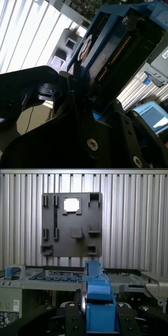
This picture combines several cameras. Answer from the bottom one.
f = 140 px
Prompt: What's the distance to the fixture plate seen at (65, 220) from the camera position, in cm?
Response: Approx. 46.7 centimetres

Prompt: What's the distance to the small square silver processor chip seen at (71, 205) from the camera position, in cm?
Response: Approx. 45.3 centimetres

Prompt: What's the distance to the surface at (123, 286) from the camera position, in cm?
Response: Approx. 31.7 centimetres

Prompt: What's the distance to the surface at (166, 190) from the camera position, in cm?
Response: Approx. 46.7 centimetres

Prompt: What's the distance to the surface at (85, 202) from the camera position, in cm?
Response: Approx. 46.5 centimetres

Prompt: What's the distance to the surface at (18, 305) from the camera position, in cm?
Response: Approx. 31.9 centimetres

